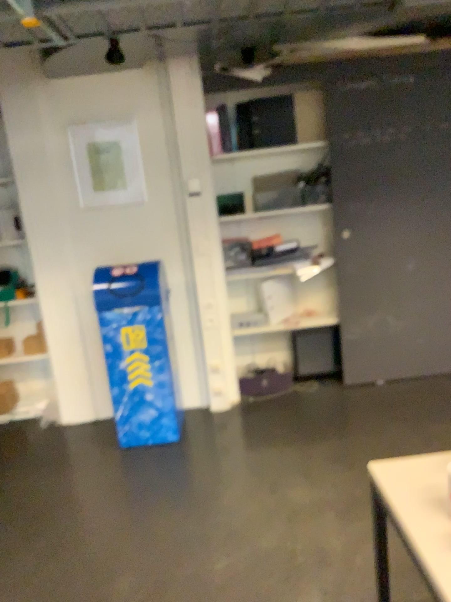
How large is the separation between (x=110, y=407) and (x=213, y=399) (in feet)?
2.30

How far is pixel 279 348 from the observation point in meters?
3.74

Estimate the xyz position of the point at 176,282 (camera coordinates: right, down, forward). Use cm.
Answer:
(-33, -11, 333)

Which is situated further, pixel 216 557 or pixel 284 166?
pixel 284 166

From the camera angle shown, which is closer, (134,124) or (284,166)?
(134,124)

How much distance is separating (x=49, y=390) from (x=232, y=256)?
167cm

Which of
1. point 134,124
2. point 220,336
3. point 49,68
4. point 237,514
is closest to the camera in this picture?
point 237,514

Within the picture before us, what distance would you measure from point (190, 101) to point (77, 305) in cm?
147

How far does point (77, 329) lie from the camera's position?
3.37 meters

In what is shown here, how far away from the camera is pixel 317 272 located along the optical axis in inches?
142

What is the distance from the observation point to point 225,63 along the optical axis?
3193 mm

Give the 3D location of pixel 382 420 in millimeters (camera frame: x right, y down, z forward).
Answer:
(931, 724, 3043)

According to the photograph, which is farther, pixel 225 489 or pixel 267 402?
pixel 267 402

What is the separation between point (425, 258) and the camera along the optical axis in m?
3.41

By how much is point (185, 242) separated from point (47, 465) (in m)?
1.56

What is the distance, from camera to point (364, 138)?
3.24m

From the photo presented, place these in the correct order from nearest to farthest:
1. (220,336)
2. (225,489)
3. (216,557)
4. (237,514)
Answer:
(216,557)
(237,514)
(225,489)
(220,336)

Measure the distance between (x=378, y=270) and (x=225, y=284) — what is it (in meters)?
1.04

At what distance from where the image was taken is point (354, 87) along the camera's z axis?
10.4ft

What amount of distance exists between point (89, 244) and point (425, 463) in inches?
100

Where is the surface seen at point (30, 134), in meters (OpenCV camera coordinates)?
(-1.19, -1.00, 3.10)

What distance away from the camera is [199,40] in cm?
235

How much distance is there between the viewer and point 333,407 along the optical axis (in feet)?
10.9
